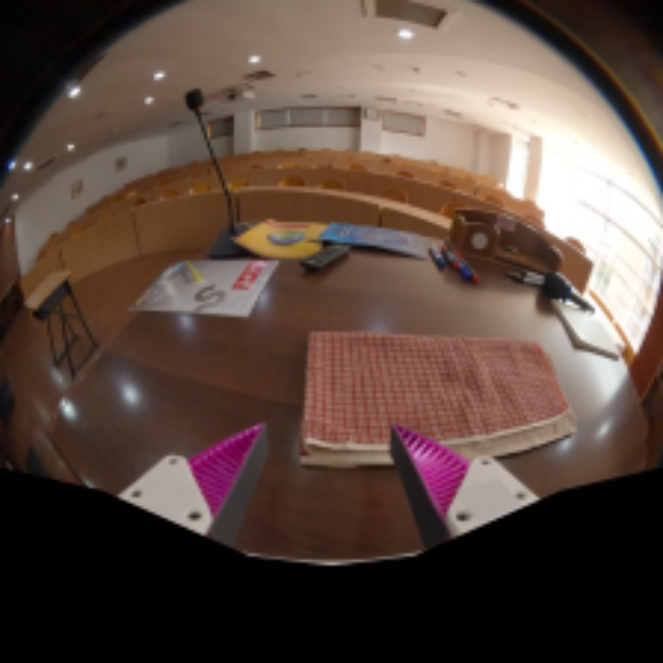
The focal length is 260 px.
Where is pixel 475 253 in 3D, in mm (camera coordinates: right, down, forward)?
(409, -221, 636)

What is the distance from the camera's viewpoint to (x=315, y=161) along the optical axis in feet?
13.186

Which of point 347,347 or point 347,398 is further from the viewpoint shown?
point 347,347

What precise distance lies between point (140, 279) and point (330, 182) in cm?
257.4

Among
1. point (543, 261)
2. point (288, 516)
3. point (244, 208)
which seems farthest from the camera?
point (244, 208)

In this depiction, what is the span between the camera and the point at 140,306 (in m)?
0.406

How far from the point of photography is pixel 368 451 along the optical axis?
0.221 m

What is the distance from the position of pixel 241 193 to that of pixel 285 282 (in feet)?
8.498

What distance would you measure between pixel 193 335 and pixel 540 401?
510mm

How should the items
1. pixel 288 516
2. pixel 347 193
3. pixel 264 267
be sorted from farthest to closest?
pixel 347 193 → pixel 264 267 → pixel 288 516

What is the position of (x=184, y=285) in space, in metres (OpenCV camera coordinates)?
(-0.301, -0.092, 0.465)

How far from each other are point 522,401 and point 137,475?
0.462 metres

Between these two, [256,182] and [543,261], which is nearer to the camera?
[543,261]

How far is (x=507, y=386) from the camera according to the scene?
0.277 metres

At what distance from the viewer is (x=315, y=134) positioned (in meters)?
5.452

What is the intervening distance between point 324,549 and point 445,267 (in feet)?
1.989

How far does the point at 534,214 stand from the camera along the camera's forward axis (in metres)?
2.677

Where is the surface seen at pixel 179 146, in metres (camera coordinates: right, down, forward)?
(-4.824, -5.807, 5.393)

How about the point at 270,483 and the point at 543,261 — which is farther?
the point at 543,261

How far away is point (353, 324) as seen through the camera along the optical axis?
0.389 metres

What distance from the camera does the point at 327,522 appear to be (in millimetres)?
176

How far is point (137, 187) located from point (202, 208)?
3.939 metres

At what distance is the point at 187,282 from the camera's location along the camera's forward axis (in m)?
0.475
